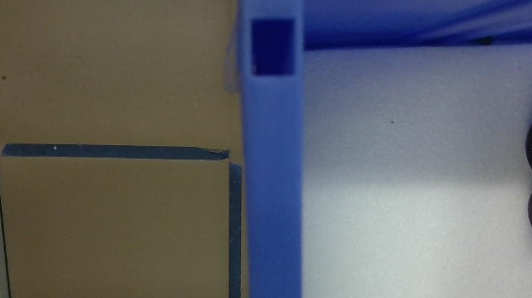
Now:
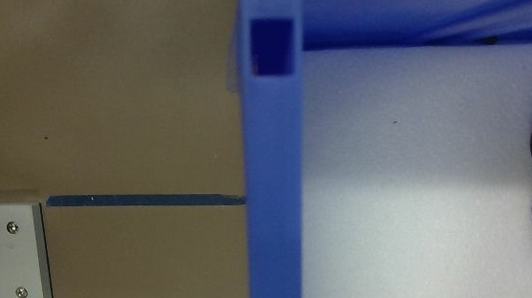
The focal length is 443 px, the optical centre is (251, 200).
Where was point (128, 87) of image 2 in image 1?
[101, 24]
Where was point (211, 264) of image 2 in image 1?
[186, 224]
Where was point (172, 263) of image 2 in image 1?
[143, 222]
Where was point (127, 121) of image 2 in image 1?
[98, 63]
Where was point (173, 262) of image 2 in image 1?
[144, 221]
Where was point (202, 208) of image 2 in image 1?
[178, 163]
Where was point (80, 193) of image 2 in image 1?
[42, 141]
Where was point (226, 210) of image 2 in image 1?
[204, 166]
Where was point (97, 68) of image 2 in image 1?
[65, 1]
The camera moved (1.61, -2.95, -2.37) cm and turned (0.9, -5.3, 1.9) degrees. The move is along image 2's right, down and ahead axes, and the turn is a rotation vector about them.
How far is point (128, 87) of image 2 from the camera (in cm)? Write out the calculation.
Match in image 1: (101, 24)
Lens distortion: small
Corrected for the turn = (101, 24) rotated by (-0.9, 5.3, -1.9) degrees = (141, 41)
Disparity in y = 41 − 87 = -46 px
Pixels from centre = 41 − 200 = -159 px
Depth = (focal length × move down − pixels from centre × move ahead) / disparity = (443 × (-2.95) − (-159) × (-2.37)) / (-46) = (-1306.85 − 376.83) / (-46) = -1683.68 / (-46) = 36.6 cm
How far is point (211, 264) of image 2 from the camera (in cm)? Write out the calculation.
Match in image 1: (186, 224)
Lens distortion: small
Corrected for the turn = (186, 224) rotated by (-0.9, 5.3, -1.9) degrees = (228, 232)
Disparity in y = 232 − 264 = -32 px
Pixels from centre = 232 − 200 = 32 px
Depth = (focal length × move down − pixels from centre × move ahead) / disparity = (443 × (-2.95) − 32 × (-2.37)) / (-32) = (-1306.85 − (-75.84)) / (-32) = -1231.01 / (-32) = 38.5 cm
